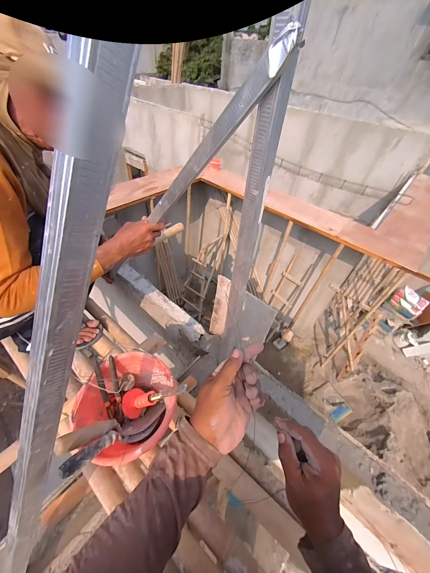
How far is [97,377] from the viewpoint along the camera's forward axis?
0.585 m

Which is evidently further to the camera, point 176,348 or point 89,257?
point 176,348

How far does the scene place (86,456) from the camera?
460 millimetres

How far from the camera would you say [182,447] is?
292 millimetres

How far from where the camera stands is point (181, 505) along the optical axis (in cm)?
27.4

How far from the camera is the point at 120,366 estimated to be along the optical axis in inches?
25.50

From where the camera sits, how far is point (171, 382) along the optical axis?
58.8 centimetres

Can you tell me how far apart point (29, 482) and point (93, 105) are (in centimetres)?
44.5

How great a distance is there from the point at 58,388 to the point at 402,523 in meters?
0.991

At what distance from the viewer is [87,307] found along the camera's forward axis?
904 millimetres

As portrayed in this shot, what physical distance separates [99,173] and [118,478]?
737 millimetres

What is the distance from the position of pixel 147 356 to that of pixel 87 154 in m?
0.565

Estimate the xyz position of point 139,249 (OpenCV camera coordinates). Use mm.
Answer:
(-210, -103, 633)

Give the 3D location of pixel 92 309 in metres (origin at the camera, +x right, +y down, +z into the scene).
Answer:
(-0.490, 0.091, 0.910)

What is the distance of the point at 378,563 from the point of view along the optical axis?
91.7cm

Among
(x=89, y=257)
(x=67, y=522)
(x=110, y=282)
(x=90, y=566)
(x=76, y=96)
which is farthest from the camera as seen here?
(x=110, y=282)

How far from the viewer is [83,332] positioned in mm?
791

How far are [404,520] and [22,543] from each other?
923 mm

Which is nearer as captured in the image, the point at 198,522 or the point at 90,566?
the point at 90,566

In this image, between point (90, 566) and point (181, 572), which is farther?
point (181, 572)

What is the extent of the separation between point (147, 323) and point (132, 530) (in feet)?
3.503

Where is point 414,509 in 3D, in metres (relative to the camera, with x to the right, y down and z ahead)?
(0.576, 0.642, 0.659)

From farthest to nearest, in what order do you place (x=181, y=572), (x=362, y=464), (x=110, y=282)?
(x=110, y=282) > (x=362, y=464) > (x=181, y=572)
